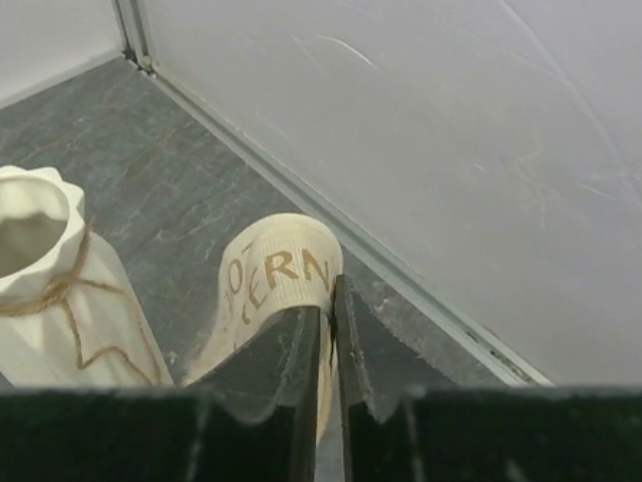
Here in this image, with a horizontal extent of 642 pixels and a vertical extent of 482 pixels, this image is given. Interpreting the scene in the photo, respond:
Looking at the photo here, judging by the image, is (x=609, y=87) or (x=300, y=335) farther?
(x=609, y=87)

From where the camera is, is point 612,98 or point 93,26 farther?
point 93,26

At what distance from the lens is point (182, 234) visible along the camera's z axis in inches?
21.41

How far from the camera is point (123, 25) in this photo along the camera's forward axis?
0.707m

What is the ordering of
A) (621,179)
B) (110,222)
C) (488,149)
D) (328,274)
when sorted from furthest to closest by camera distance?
(110,222), (488,149), (621,179), (328,274)

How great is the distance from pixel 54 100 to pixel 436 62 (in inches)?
18.41

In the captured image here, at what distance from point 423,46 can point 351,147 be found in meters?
0.150

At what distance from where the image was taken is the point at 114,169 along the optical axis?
1.934 ft

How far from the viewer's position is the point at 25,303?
248 millimetres

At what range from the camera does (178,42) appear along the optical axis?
662mm

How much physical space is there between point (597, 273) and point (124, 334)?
31.8cm

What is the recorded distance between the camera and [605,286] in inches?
15.80

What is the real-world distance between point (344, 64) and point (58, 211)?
0.920ft

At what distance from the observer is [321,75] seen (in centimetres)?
50.3

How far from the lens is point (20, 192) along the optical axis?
271mm

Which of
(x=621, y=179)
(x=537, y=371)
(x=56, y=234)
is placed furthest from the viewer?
(x=537, y=371)

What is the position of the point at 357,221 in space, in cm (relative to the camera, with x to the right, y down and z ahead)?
(3.7, -2.0, 57.0)

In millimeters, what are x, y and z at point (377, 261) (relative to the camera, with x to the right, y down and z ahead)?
(54, 19, 540)

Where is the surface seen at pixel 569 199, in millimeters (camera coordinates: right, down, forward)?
(170, -28, 380)

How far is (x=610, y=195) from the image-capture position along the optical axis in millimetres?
355

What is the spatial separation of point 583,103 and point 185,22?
18.06 inches

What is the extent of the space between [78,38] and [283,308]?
68.5 centimetres

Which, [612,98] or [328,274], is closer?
[328,274]
